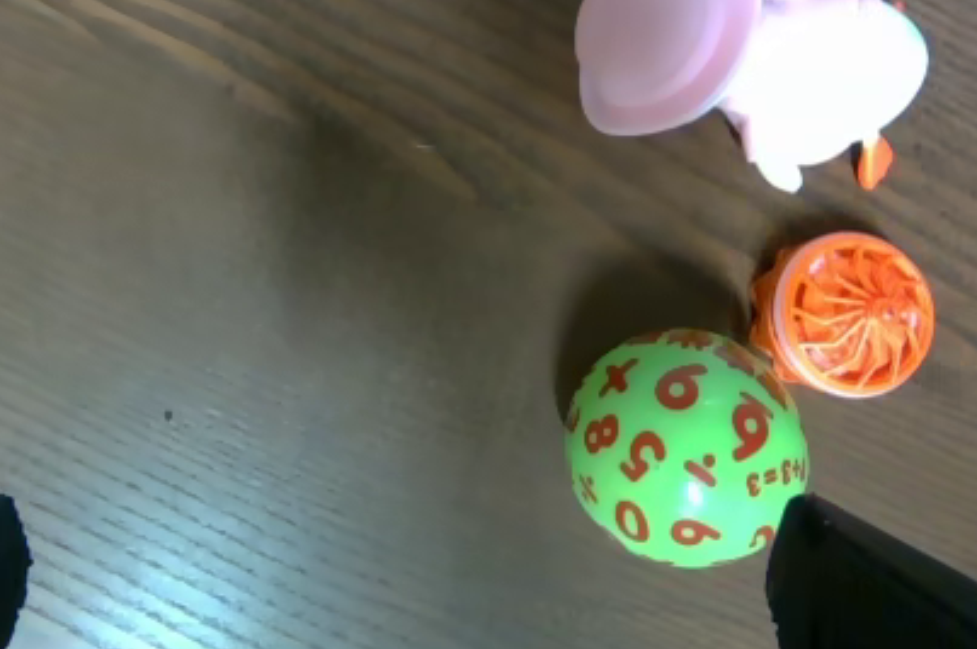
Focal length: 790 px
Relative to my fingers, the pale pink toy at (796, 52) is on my right.
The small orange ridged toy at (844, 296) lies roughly twenty-one centimetres from the fingertips.
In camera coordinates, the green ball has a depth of twenty centimetres.
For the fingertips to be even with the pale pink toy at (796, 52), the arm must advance seventeen centimetres.
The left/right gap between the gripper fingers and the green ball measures eight centimetres to the right.
